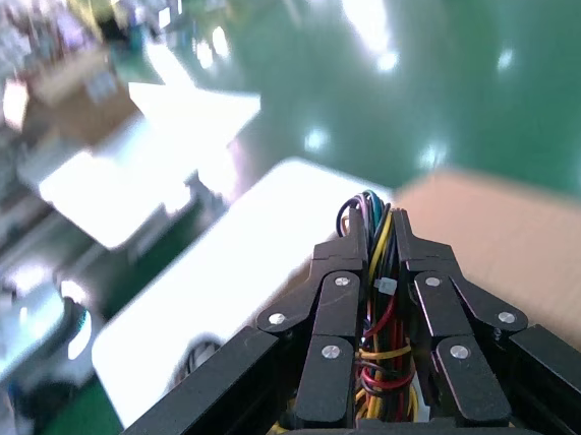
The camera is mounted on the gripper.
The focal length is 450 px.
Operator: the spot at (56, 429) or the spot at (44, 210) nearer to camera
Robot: The spot at (56, 429).
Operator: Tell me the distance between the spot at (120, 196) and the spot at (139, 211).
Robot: Approximately 16 cm.
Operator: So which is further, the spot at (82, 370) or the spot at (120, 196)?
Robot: The spot at (82, 370).
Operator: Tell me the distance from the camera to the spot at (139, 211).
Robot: Approximately 128 cm.
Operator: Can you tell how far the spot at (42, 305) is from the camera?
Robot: Approximately 190 cm.
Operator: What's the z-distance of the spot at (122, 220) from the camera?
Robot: Approximately 129 cm.
